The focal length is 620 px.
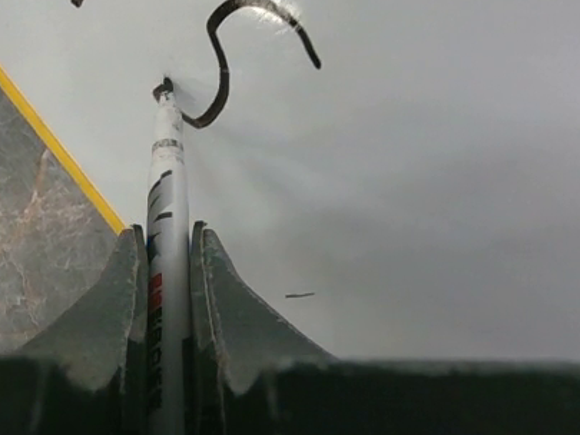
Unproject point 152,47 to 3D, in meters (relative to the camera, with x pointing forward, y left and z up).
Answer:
(0.175, 0.040, 0.050)

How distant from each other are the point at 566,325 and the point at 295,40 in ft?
0.326

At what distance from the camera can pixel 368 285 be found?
19.2 centimetres

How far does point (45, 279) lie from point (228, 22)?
5.85 inches

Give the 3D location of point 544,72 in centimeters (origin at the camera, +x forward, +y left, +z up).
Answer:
(13.9, -5.3, 3.1)

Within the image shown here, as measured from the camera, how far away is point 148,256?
0.383ft

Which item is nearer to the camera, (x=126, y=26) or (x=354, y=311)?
(x=126, y=26)

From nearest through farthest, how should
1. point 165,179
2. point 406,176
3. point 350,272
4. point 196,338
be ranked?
point 196,338
point 165,179
point 406,176
point 350,272

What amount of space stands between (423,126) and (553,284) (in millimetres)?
51

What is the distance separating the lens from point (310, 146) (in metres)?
0.173

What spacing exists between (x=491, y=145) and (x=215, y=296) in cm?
8.5

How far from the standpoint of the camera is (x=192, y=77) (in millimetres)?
175

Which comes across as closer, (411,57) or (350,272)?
(411,57)

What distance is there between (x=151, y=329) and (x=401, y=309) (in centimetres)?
11.6

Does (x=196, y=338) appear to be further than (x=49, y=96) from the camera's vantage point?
No

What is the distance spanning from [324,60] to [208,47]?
0.034 meters

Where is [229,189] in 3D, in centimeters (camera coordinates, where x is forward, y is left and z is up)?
(19.4, 1.9, 0.9)

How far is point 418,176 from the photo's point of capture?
6.47 inches

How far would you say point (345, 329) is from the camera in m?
0.207

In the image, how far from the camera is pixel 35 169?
0.240 metres

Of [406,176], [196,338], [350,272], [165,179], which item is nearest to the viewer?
[196,338]

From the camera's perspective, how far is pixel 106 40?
0.180m

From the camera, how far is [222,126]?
0.595ft
